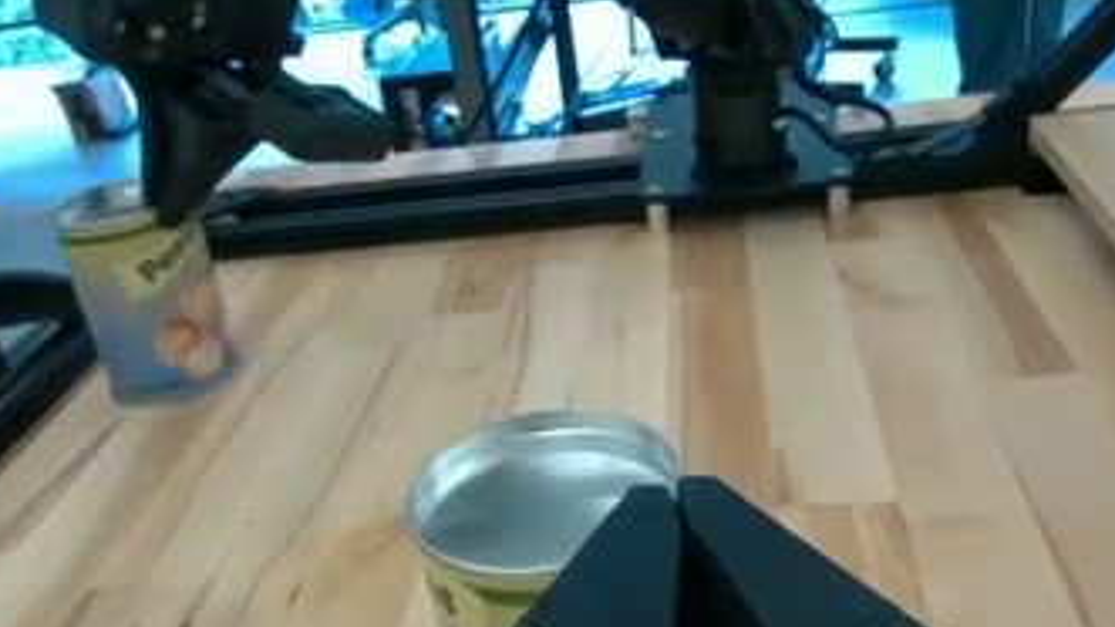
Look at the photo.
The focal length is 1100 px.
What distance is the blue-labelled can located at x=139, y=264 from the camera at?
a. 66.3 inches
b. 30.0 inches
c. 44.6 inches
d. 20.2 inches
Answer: d
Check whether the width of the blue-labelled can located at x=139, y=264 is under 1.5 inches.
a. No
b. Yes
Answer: a
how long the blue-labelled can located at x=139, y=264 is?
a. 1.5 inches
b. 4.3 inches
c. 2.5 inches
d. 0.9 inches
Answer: b
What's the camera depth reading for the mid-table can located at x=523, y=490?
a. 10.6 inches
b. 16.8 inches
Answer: a
